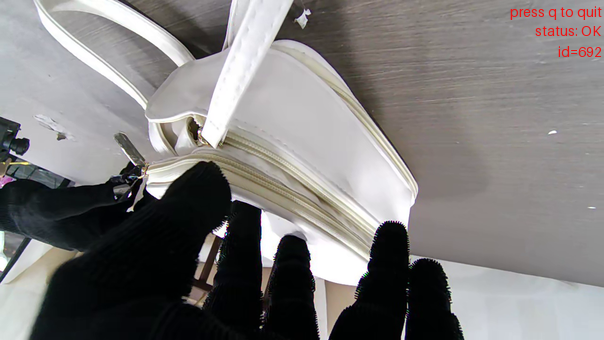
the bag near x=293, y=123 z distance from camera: 0.144 m
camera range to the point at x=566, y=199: 0.224 m
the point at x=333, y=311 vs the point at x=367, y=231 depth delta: 0.335 m
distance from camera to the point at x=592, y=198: 0.213 m
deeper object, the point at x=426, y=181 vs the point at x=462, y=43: the point at x=426, y=181
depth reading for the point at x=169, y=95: 0.143 m
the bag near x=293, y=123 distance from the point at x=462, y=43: 0.096 m
